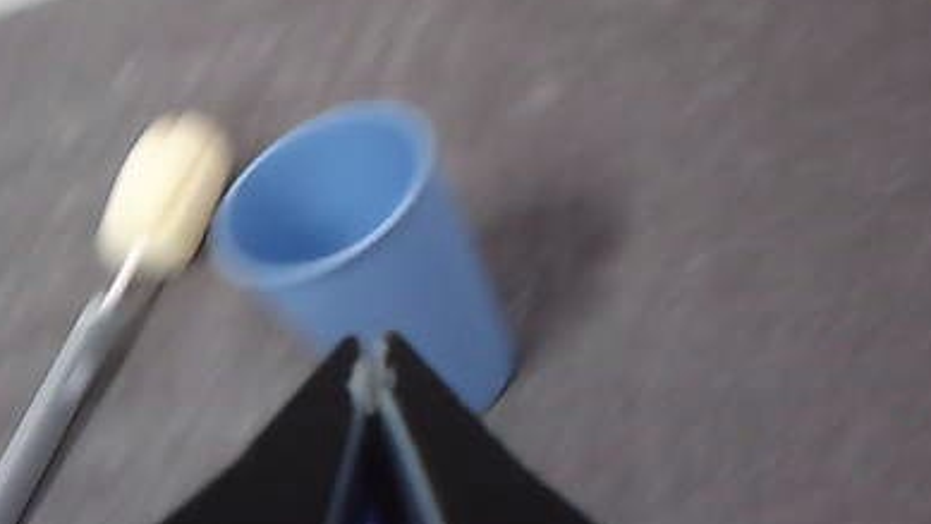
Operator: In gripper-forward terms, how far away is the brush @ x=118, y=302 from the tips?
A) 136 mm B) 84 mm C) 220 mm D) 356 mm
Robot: D) 356 mm
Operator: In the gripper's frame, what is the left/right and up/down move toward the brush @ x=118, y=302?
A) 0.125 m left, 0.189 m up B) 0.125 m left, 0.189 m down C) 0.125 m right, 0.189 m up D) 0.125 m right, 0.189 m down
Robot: B) 0.125 m left, 0.189 m down
